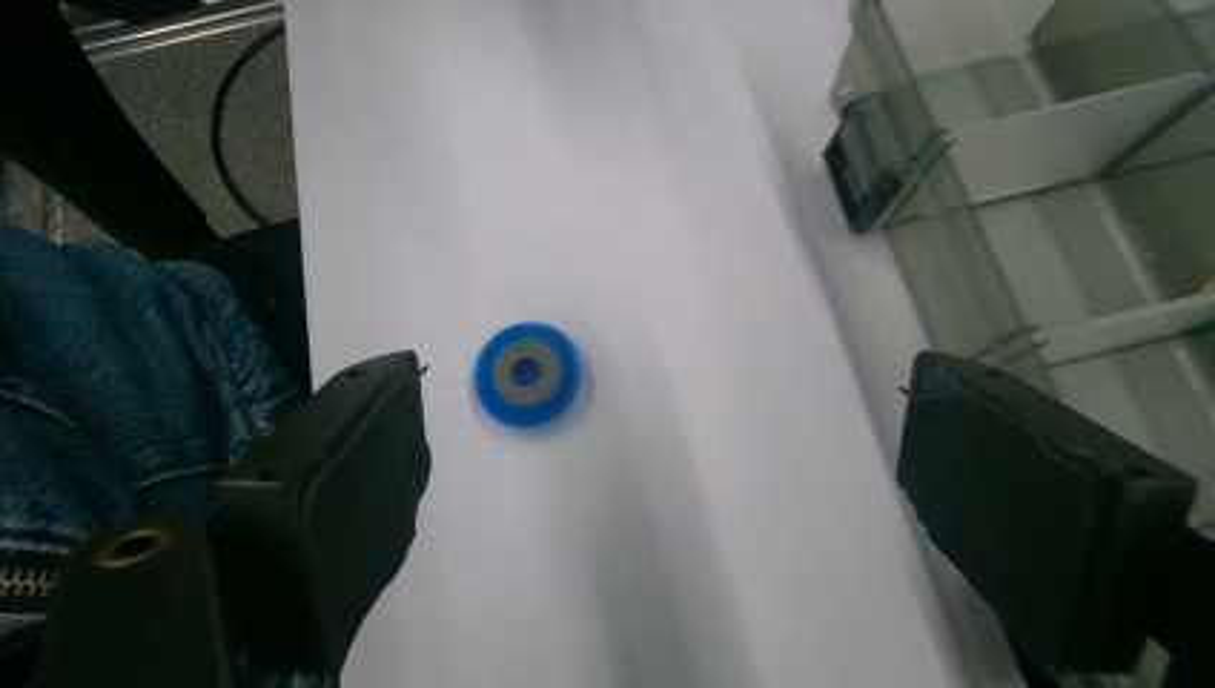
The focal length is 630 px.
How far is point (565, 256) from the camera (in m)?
0.181
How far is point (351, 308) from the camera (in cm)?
18.0
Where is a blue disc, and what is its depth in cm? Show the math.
Location: (528, 365)
Opposite edges: (490, 413), (565, 338)
Size in the image = √((565 − 490)² + (413 − 338)²) = 106 px
Actual size ≈ 2.8 cm
Depth = focal length × actual size ÷ size in the image = 630 × 2.8 ÷ 106 = 16.6 cm
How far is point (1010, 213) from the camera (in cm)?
17.5
